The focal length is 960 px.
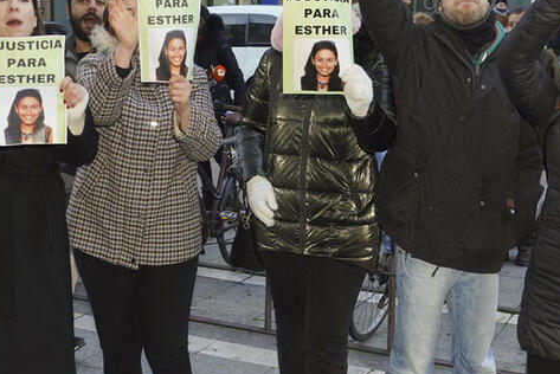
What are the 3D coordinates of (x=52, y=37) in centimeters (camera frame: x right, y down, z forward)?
(-71, -47, 298)

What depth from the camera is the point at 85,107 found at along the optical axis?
10.4 feet

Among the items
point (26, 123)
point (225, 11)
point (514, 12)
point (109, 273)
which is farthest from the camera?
point (225, 11)

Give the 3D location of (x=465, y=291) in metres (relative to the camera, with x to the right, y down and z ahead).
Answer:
(0.67, 0.38, 3.49)

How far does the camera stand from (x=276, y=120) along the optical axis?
3.56 m

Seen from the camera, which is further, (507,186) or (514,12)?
(514,12)

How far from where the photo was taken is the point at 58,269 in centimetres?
333

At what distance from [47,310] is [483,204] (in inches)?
61.3

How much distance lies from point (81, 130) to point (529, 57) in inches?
59.1

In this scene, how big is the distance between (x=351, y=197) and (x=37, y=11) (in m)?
1.31

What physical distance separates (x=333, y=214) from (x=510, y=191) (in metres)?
0.63

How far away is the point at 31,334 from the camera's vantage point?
3.27m

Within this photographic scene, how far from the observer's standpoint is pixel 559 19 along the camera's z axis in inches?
122

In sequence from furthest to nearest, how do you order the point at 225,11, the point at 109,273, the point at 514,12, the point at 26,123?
the point at 225,11, the point at 514,12, the point at 109,273, the point at 26,123

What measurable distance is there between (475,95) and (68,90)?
4.52 feet

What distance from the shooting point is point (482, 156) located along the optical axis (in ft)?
11.0

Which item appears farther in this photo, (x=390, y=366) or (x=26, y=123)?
(x=390, y=366)

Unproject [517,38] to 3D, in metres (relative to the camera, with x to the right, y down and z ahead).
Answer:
(0.77, -0.48, 3.16)

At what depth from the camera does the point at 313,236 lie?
137 inches

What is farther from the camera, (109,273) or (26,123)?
(109,273)

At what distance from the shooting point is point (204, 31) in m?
6.06

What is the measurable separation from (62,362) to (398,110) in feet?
4.88

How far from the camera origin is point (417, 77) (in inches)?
133
